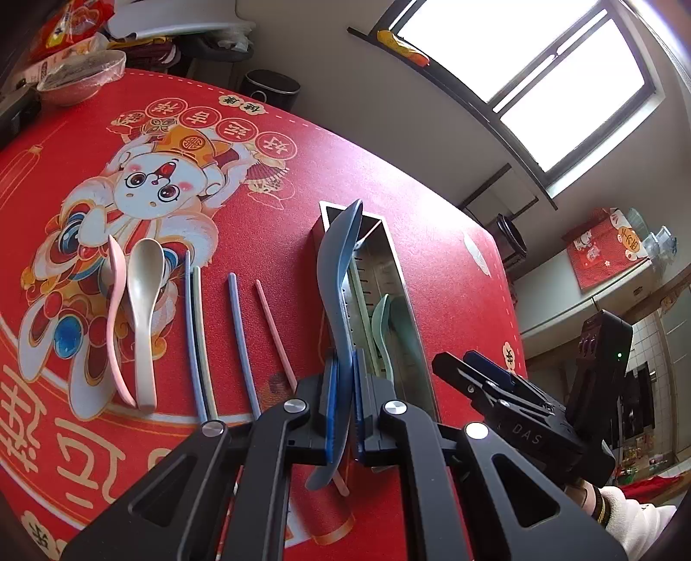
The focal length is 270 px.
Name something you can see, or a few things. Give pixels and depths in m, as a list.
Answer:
- blue spoon (335, 275): 0.117 m

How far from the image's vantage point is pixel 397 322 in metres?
0.299

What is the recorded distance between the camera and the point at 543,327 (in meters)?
1.359

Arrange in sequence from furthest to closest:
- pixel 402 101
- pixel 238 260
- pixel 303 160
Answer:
pixel 402 101
pixel 303 160
pixel 238 260

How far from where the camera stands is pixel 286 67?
0.832 meters

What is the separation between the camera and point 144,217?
0.706 ft

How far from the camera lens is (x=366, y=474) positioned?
0.212 m

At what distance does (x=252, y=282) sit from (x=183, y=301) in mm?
72

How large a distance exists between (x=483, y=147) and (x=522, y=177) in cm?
33.0

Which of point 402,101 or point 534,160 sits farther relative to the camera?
point 534,160

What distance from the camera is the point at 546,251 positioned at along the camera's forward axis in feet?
5.126

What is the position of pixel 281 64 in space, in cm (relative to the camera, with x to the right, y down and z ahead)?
(-26.5, -95.3, 81.7)

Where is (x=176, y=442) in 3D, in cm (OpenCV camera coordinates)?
(-12.9, 12.1, 15.1)

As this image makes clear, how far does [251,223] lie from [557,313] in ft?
5.904

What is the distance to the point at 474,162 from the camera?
115.7 centimetres

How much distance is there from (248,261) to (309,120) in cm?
109.7

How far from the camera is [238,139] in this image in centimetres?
33.7

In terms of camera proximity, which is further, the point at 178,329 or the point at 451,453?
the point at 178,329
